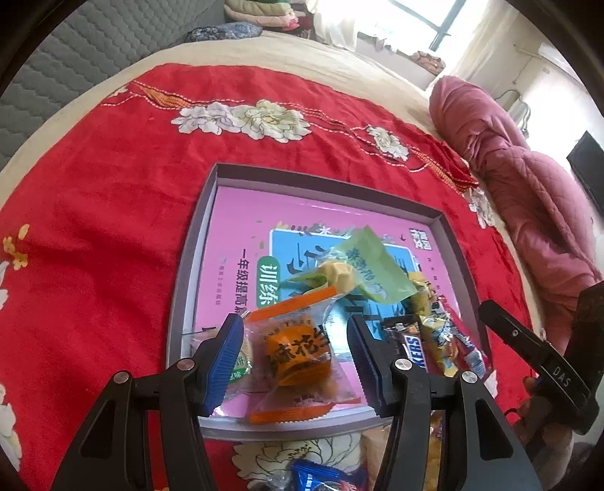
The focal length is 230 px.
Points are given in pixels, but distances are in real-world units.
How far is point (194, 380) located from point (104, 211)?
183mm

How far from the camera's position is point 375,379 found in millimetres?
72

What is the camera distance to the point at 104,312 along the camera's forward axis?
13.3cm

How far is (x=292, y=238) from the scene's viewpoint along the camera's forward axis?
0.218 metres

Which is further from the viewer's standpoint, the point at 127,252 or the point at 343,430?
the point at 127,252

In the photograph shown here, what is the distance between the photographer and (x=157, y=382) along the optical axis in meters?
0.065

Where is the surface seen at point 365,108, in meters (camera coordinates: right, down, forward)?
(0.162, -0.354, 0.450)

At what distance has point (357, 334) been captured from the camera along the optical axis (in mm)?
99

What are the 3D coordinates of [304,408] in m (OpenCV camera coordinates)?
(0.005, 0.093, 0.123)

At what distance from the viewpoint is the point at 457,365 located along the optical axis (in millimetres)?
173

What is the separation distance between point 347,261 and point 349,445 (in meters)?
0.158

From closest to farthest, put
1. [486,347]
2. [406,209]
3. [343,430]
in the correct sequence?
[343,430] < [486,347] < [406,209]

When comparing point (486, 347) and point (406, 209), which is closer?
point (486, 347)

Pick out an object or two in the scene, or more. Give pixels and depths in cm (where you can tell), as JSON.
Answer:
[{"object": "grey-rimmed tray", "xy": [190, 264], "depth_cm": 15.9}, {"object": "orange snack packet", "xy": [298, 358], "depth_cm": 12.3}, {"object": "blue packet", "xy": [321, 480]}, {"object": "red floral cloth", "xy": [94, 226]}, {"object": "pink quilt", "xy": [529, 170]}, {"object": "small round green-labelled biscuit", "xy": [241, 365]}]

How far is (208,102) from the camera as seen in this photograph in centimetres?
30.0

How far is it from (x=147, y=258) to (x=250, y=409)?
0.446 ft

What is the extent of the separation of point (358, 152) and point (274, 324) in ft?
0.945

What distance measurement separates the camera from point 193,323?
0.152 m
